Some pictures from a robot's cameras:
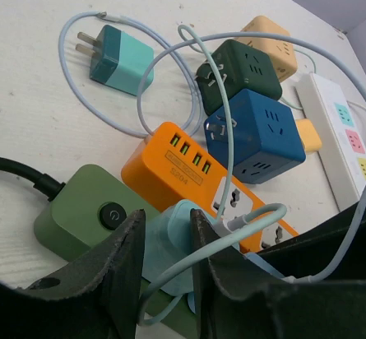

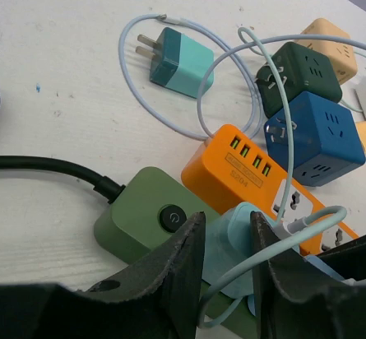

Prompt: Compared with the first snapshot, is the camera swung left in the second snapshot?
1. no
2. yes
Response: 2. yes

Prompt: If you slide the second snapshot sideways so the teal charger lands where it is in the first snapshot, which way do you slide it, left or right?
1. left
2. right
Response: 1. left

